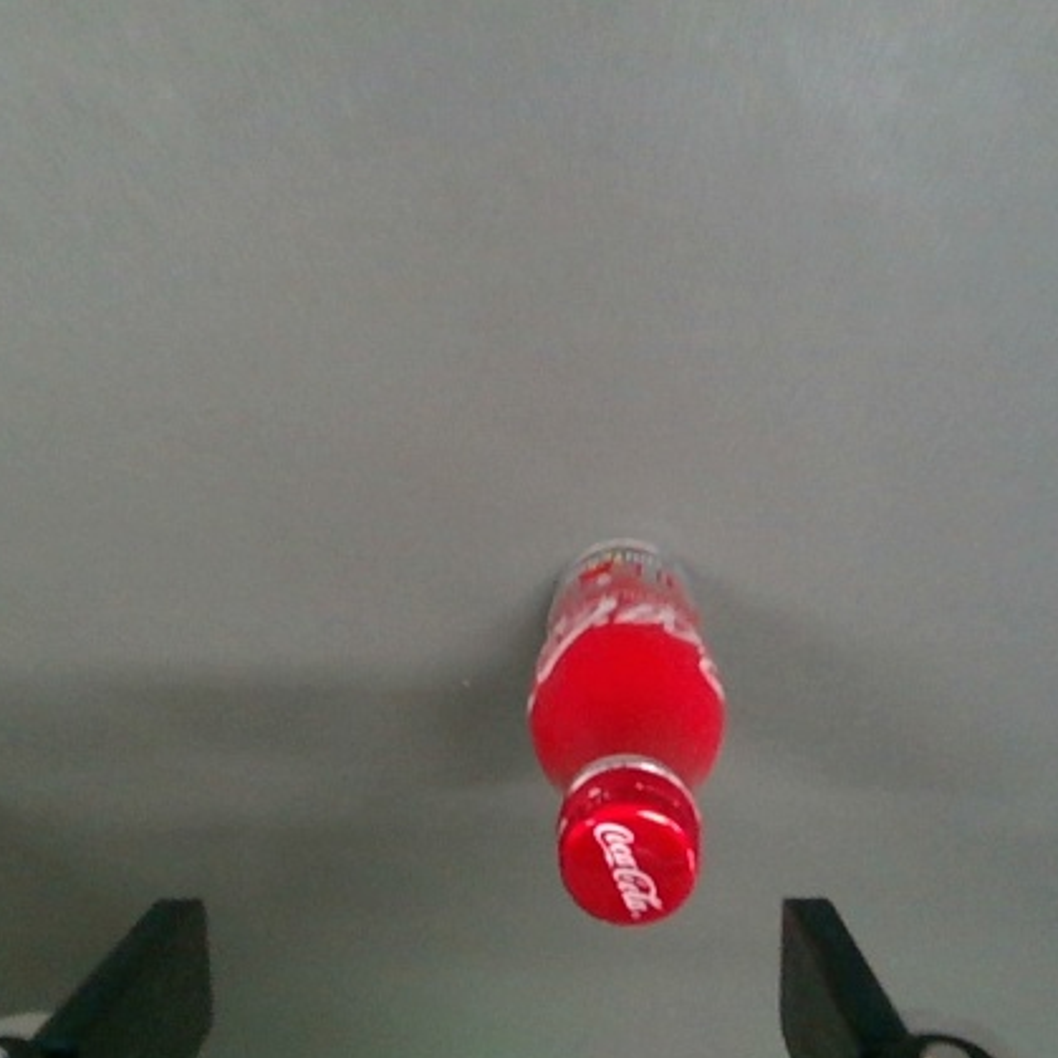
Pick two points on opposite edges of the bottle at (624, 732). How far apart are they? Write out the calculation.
True size ≈ 4.6 cm
Edges: (531, 732), (720, 732)
Size in the image = 720 − 531 = 189 px
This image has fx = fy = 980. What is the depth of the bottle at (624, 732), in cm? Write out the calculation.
Depth = focal length × true size ÷ size in the image = 980 × 4.6 ÷ 189 = 23.9 cm
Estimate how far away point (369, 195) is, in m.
0.326
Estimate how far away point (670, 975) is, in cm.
39.9
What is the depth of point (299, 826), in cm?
38.7
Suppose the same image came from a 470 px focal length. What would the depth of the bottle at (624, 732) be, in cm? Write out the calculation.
Depth = focal length × true size ÷ size in the image = 470 × 4.6 ÷ 189 = 11.4 cm
